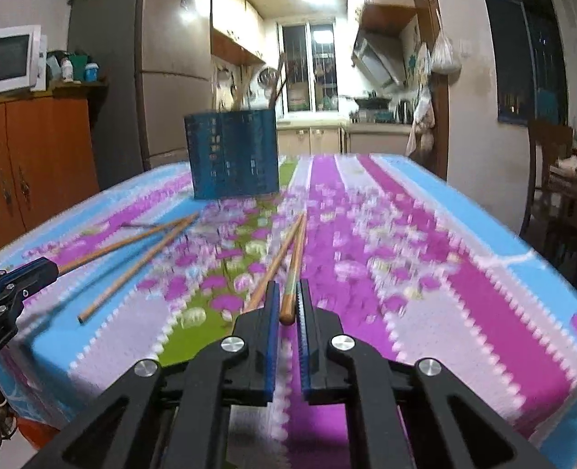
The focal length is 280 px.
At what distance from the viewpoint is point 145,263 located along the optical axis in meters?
0.249

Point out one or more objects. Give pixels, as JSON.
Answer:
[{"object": "greenish band", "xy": [293, 268]}, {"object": "orange wooden cabinet", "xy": [13, 168]}]

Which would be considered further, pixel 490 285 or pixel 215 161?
pixel 215 161

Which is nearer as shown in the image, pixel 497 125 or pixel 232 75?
pixel 497 125

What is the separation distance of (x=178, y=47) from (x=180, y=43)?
2.8 cm

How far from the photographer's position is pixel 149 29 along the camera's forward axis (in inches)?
30.83

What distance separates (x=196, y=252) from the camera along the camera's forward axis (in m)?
0.269

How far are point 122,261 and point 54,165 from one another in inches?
34.00

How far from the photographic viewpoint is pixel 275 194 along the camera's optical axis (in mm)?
434

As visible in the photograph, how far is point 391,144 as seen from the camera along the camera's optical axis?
5.387 feet

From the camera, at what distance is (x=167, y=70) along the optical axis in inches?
37.61

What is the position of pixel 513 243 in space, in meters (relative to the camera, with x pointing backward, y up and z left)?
(-0.236, -0.013, -0.249)

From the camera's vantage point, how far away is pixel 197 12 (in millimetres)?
1044

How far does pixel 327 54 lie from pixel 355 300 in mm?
3874

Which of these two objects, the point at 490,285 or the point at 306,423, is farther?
the point at 490,285

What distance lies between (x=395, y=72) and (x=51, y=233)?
8.071 feet

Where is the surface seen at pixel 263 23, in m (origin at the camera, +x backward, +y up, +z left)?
(-2.853, 2.713, 0.324)

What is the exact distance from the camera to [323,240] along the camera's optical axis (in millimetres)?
279
